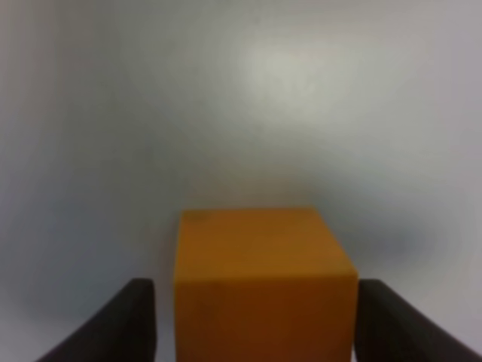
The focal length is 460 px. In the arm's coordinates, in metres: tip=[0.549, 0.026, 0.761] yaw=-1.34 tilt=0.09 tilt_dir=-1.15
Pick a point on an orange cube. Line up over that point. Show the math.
Orange cube: pixel (266, 280)
Going straight down, the gripper lands at: (257, 295)
Offset right in the picture ≈ 0.000 m
Offset up in the picture ≈ 0.014 m
Picture right, in the arm's axes = (cos(yaw), sin(yaw)) = (cos(-1.34), sin(-1.34)) = (0.229, -0.973)
Picture up, in the arm's axes = (-sin(yaw), cos(yaw)) = (0.973, 0.229)
Move = offset right · picture right + offset up · picture up = 0.000 · (0.229, -0.973) + 0.014 · (0.973, 0.229) = (0.014, 0.003) m
Target = tip + move = (0.549, 0.026) + (0.014, 0.003) = (0.563, 0.029) m
Distance to move = √(0.014² + 0.003²) = 0.014 m
Lined up already (within 0.02 m)? 0.014 < 0.02, so yes
